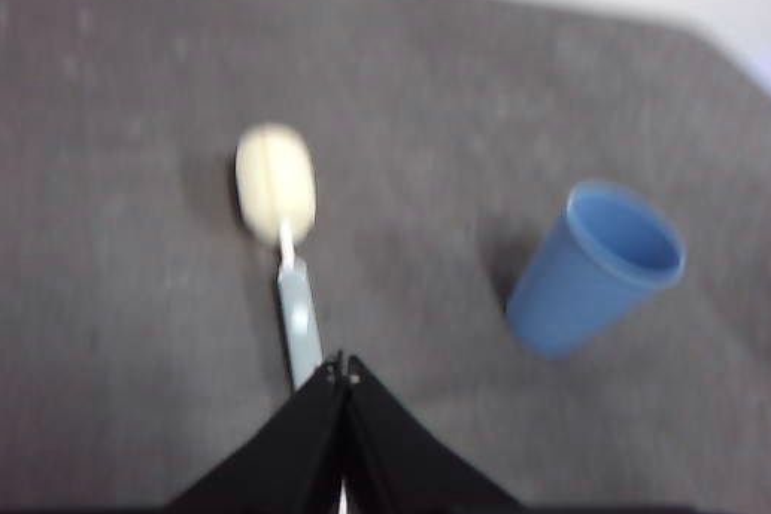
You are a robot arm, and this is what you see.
> Robot self-check: advance 4in in gripper direction; still short of the blue cup at (x=604, y=262)? Yes or no?
yes
> From the wrist camera, does the blue cup at (x=604, y=262) show up left or right of the gripper?
Going by the photo, right.
